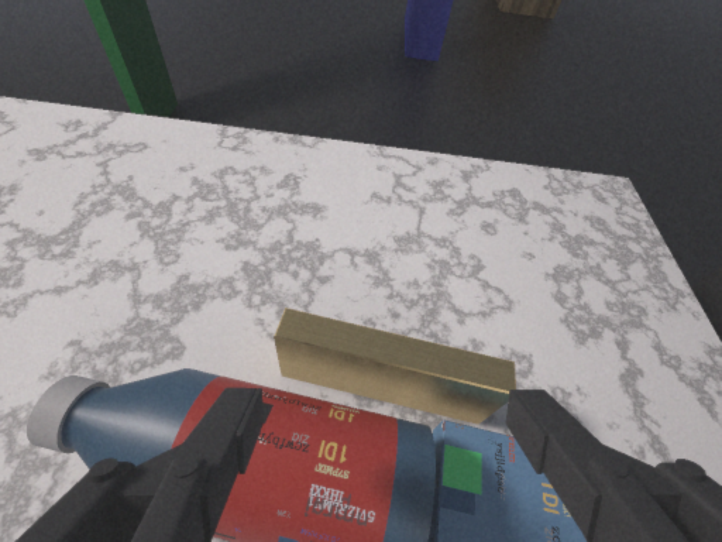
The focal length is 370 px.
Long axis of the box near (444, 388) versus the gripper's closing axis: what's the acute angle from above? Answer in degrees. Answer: 12
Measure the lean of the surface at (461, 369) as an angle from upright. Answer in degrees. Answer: 90
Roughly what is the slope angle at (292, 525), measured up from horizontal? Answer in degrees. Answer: 44
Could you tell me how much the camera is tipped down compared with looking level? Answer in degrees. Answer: 53
